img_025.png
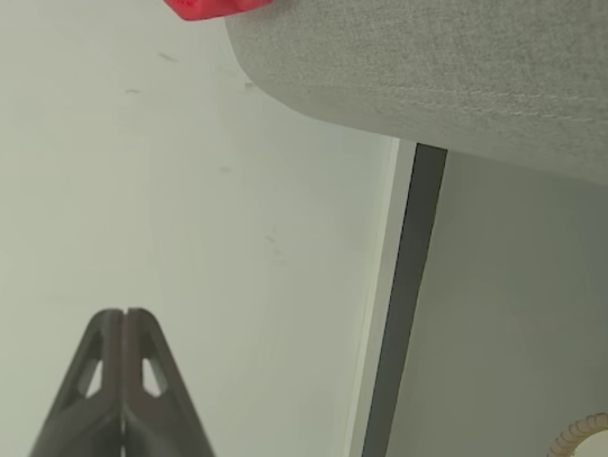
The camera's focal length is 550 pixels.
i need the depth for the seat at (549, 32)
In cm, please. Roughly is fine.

Around 19 centimeters.

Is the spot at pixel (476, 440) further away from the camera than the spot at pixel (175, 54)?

yes

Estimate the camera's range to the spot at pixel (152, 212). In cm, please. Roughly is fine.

I'd estimate 63 centimeters.

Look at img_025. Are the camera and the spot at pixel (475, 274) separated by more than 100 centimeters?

no

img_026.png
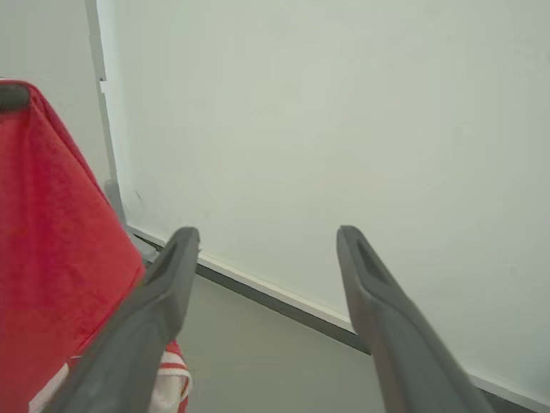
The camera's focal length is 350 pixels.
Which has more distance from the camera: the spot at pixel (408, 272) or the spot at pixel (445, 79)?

The spot at pixel (408, 272), it's more distant.

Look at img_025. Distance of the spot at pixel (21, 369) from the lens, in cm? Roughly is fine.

Depth: 61 centimeters.

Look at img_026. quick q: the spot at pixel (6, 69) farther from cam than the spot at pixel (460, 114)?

yes

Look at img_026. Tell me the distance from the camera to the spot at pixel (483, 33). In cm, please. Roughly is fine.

About 47 centimeters.

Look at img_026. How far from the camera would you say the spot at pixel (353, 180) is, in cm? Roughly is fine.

64 centimeters from the camera.

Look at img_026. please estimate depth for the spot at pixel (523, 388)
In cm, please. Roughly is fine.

55 centimeters or so.

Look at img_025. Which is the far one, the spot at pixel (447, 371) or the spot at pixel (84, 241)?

Farther: the spot at pixel (447, 371)

